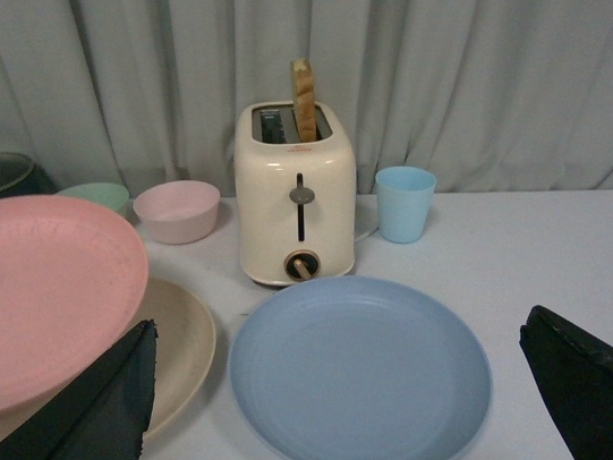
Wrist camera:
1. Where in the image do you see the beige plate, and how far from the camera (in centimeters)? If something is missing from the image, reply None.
(182, 346), 43.2 cm
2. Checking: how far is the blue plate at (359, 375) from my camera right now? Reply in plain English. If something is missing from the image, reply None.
The camera sees the blue plate at (359, 375) at a depth of 41.4 cm.
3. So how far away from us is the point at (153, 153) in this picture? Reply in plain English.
The point at (153, 153) has a depth from the camera of 66.8 cm.
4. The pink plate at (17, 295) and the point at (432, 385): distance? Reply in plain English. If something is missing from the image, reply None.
The distance separating the pink plate at (17, 295) and the point at (432, 385) is roughly 38.2 cm.
